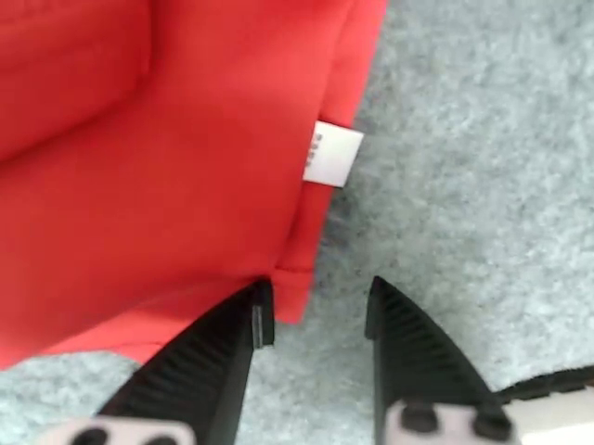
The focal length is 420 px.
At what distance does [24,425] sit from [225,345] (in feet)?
0.341

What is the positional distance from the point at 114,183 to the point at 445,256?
96 millimetres

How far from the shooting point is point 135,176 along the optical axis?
10.1 cm

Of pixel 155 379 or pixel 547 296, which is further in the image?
pixel 547 296

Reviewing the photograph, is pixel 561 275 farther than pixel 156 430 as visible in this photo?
Yes

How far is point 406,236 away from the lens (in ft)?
0.407

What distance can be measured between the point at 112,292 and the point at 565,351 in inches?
6.26

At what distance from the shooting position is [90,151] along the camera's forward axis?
0.317 feet

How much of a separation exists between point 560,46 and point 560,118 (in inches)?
0.73

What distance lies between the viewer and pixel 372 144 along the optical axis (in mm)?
108

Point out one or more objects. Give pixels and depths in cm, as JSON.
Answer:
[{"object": "small white label", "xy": [331, 153], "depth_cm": 10.7}]

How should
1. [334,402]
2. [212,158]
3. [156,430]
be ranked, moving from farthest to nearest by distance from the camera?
[334,402] → [212,158] → [156,430]

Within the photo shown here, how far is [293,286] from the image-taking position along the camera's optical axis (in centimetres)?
12.7

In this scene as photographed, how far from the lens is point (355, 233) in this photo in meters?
0.122

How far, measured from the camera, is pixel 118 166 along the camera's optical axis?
0.327 feet

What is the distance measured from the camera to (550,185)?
12.0 centimetres

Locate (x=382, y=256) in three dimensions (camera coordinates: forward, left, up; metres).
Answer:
(0.127, -0.026, -0.010)

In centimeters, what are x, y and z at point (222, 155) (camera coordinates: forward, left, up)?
(10.3, 1.8, 1.7)
